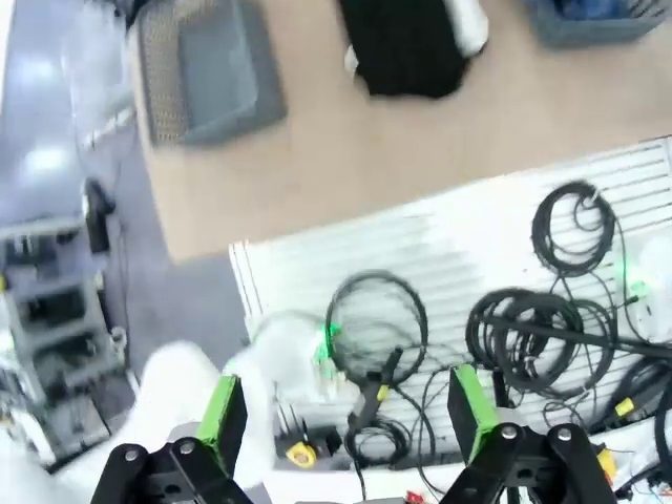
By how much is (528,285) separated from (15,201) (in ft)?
11.554

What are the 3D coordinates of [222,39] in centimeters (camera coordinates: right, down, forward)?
(-21.7, -41.7, 63.6)

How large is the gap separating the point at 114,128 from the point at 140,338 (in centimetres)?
124.2

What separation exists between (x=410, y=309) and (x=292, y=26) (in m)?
0.589

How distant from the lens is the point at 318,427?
85.7 centimetres

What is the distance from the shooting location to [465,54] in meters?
0.507

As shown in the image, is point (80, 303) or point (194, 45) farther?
point (80, 303)

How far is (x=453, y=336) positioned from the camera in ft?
2.423

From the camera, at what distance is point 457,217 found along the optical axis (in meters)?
0.698

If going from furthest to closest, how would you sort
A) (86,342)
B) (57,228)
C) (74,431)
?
(74,431), (86,342), (57,228)

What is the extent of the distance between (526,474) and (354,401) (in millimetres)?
773

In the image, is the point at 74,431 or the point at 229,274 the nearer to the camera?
the point at 229,274

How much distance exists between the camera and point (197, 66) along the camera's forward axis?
66.1cm

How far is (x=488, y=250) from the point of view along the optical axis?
0.690 m

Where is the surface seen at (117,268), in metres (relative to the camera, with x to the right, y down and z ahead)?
(-1.285, 0.086, 2.004)

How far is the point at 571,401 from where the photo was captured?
665 mm

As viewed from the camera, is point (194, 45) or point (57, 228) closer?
point (194, 45)

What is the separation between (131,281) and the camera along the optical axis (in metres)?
1.979

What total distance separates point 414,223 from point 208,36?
0.559m

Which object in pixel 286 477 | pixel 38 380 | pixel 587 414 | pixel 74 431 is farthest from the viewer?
pixel 74 431

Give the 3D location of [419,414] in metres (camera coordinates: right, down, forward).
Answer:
(0.190, 0.355, 0.775)

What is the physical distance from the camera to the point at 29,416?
136.6cm

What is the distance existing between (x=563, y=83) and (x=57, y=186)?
2817 mm
